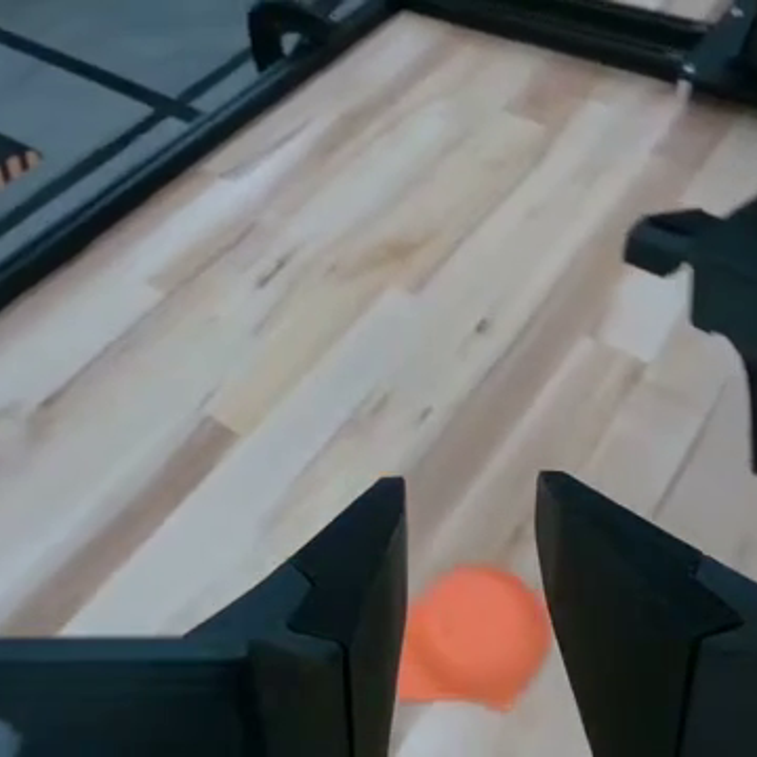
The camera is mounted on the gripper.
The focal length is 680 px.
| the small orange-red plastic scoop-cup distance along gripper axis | 16.1 cm |
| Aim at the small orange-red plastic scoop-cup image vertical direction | down |
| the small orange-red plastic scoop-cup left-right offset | 2.2 cm right |
